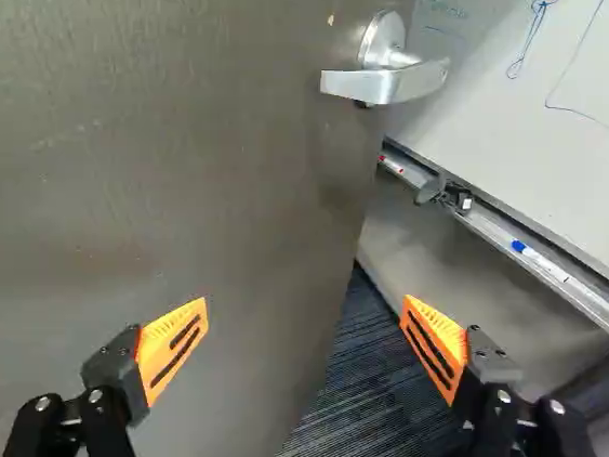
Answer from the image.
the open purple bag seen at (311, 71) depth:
open purple bag not found
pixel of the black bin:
no black bin in this image
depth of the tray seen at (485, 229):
661 millimetres
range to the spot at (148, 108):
142 millimetres
